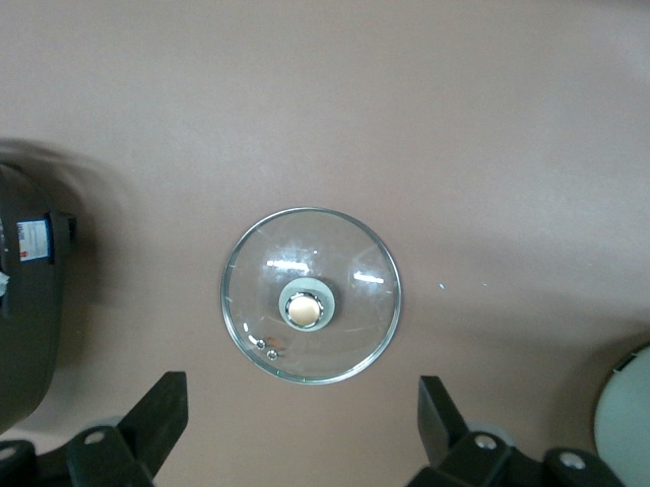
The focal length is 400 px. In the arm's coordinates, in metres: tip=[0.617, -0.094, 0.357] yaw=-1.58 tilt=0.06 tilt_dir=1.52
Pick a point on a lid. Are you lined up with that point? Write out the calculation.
Lid: pixel (305, 310)
Spot straight below the gripper: (336, 271)
Offset right in the image: about -0.037 m
Offset up in the image: about -0.039 m
Image right, in the arm's axes = (cos(yaw), sin(yaw)) = (cos(-1.58), sin(-1.58)) = (-0.009, -1.000)
Image up, in the arm's axes = (-sin(yaw), cos(yaw)) = (1.000, -0.009)
Move = offset right * image right + offset up * image up = -0.037 * (-0.009, -1.000) + (-0.039) * (1.000, -0.009) = (-0.039, 0.037) m
Goal = tip + move = (0.617, -0.094) + (-0.039, 0.037) = (0.578, -0.057) m
Distance to move = sqrt((-0.039)^2 + 0.037^2) = 0.054 m
Lined up (within 0.02 m)? 0.054 >= 0.02, so no
